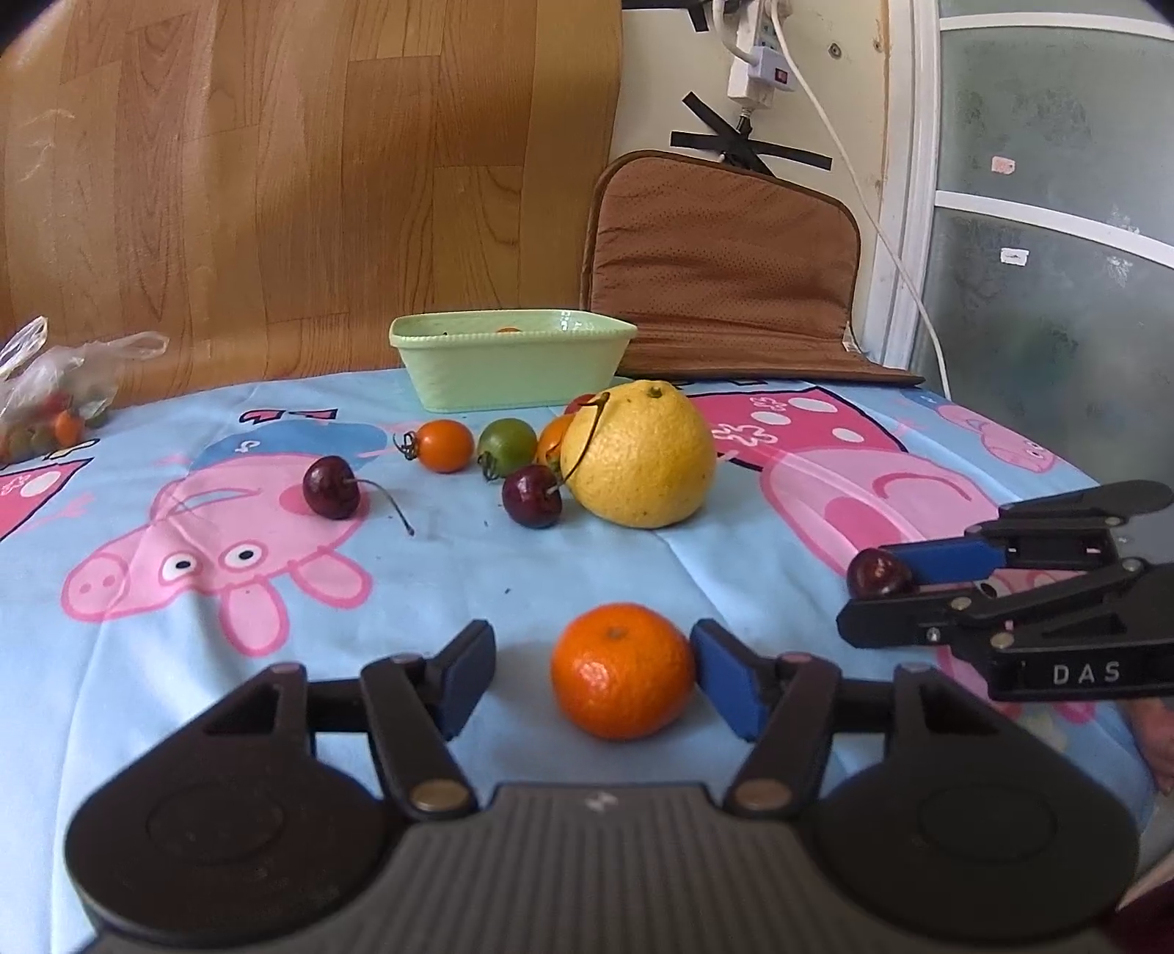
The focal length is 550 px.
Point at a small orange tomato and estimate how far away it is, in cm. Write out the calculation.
Location: (442, 445)
Edge pixels: (415, 430), (471, 459)
Span in pixels = √((471 − 415)² + (459 − 430)²) = 63 px
Physical span ≈ 3.3 cm
Distance = focal length × physical span / span in pixels = 550 × 3.3 / 63 = 28.8 cm
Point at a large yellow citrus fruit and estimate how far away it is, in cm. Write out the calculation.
Location: (646, 468)
Edge pixels: (581, 504), (698, 413)
Span in pixels = √((698 − 581)² + (504 − 413)²) = 148 px
Physical span ≈ 6.2 cm
Distance = focal length × physical span / span in pixels = 550 × 6.2 / 148 = 23.0 cm
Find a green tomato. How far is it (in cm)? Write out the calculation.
Location: (507, 445)
Edge pixels: (478, 460), (534, 431)
Span in pixels = √((534 − 478)² + (460 − 431)²) = 63 px
Physical span ≈ 3.1 cm
Distance = focal length × physical span / span in pixels = 550 × 3.1 / 63 = 27.1 cm
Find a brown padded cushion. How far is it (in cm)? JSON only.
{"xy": [731, 269], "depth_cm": 58.2}
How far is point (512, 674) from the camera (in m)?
0.16
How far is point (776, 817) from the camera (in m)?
0.06
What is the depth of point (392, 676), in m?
0.09
